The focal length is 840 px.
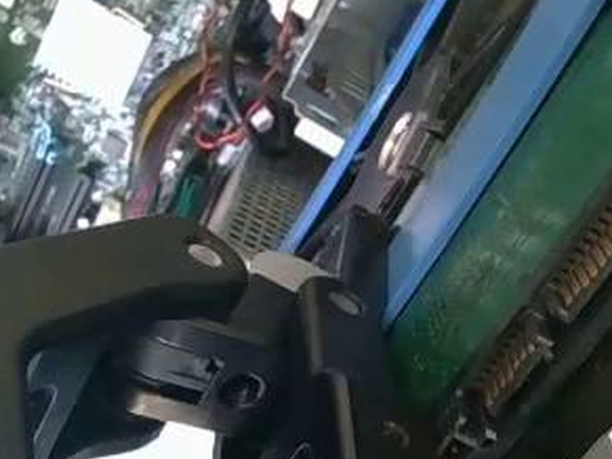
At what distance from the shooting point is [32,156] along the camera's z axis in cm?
46.0

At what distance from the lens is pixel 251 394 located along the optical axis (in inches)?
4.28

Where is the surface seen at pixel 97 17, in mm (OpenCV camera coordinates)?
(-98, -100, 422)

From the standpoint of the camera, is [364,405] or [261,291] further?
[261,291]

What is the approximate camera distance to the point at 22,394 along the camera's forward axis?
0.251 feet

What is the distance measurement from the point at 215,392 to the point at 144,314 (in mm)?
15

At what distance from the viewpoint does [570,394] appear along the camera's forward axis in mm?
100

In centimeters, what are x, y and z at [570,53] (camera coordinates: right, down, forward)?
(3.6, -2.4, 11.4)

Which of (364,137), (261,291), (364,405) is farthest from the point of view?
(364,137)

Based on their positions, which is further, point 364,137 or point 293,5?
point 293,5

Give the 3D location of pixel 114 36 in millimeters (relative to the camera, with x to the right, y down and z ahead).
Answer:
(-91, -92, 425)

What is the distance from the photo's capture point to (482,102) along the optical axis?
0.133m

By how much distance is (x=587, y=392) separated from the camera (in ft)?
0.327

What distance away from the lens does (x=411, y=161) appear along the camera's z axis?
16.2 centimetres

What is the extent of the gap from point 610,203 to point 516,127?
25 mm

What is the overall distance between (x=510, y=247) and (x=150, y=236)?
46mm

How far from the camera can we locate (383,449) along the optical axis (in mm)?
85

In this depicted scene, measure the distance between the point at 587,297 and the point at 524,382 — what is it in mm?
14

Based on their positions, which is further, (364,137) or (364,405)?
(364,137)

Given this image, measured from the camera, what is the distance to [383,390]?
95mm

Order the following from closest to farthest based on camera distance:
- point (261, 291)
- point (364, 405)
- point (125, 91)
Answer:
1. point (364, 405)
2. point (261, 291)
3. point (125, 91)

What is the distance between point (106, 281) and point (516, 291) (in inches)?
1.94
